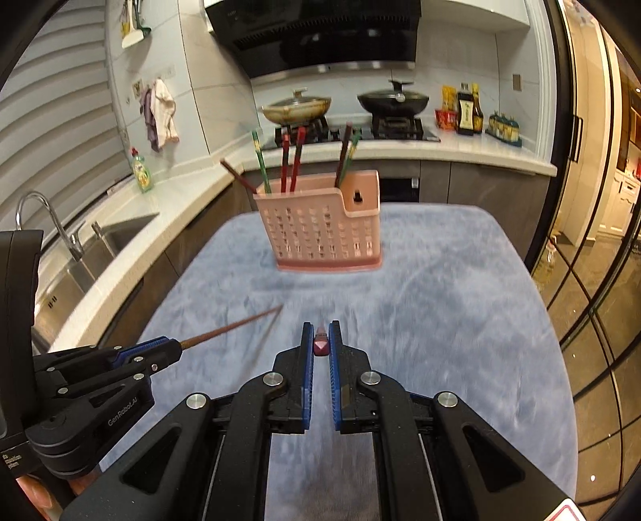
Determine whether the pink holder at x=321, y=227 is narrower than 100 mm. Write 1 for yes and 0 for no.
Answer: 0
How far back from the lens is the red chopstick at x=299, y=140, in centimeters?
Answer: 27.6 cm
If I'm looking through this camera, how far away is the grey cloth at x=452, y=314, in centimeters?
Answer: 31.1 cm
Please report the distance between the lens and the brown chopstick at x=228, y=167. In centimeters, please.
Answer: 31.5 cm
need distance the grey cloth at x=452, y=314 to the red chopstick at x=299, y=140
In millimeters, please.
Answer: 308 mm
